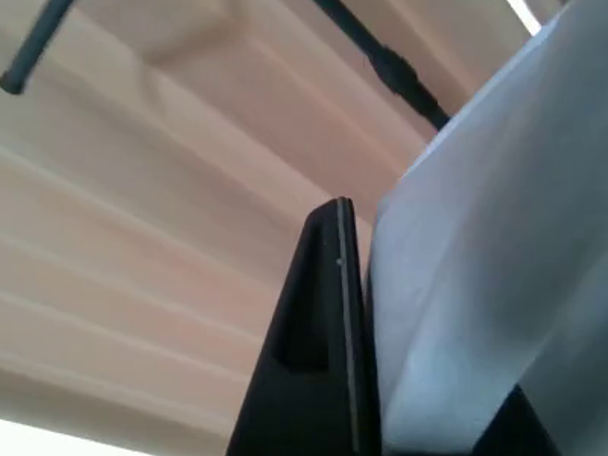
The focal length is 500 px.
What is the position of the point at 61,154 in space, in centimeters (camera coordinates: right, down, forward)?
(-32.5, -9.9, 68.2)

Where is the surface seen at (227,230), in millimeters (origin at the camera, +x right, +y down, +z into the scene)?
(-123, 4, 811)

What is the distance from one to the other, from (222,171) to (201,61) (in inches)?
6.31

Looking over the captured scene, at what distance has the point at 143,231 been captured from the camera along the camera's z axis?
790mm

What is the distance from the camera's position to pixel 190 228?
79.8 cm

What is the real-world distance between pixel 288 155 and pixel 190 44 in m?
0.201

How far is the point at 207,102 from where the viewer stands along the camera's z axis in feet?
2.135

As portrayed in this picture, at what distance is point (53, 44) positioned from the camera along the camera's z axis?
583mm

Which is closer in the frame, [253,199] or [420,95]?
[420,95]

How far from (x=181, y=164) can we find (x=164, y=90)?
0.371ft

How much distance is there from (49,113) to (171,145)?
151 mm

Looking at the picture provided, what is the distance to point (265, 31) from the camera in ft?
1.939

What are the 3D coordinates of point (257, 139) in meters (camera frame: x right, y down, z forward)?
(-0.063, -0.124, 0.698)

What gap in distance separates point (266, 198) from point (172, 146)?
162mm

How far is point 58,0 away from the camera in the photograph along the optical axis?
1.730ft

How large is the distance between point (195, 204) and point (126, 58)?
23.7 centimetres

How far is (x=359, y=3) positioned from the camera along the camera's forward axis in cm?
61.2

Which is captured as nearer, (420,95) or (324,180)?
(420,95)

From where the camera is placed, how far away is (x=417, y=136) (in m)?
0.744

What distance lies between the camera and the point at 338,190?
785mm
